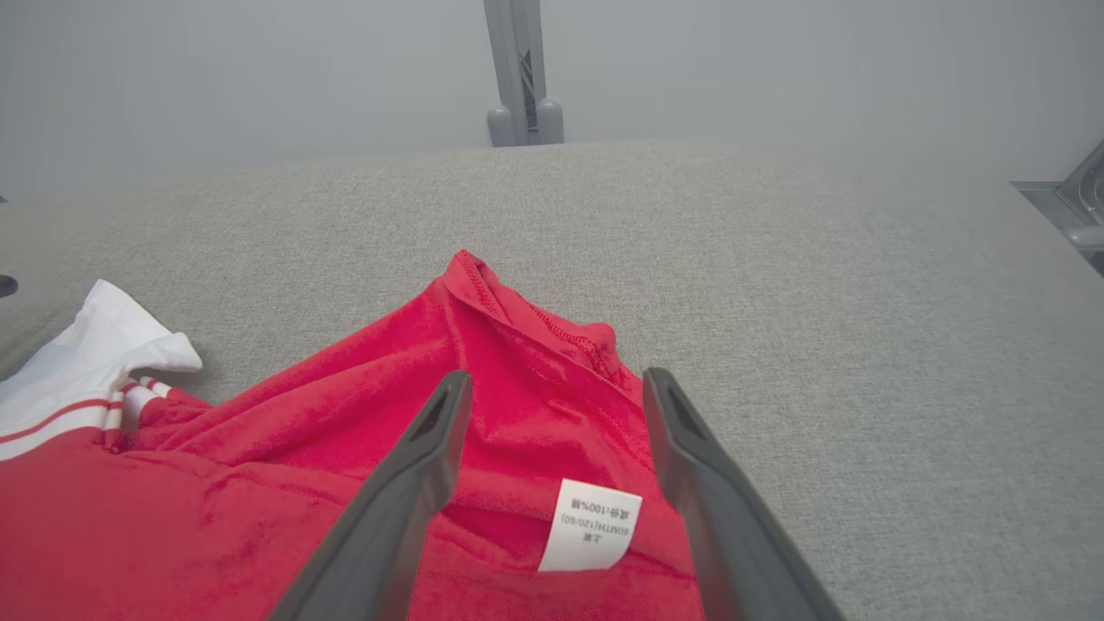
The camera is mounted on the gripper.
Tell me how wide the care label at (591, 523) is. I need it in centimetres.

2.6 centimetres

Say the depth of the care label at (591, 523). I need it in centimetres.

13.5 centimetres

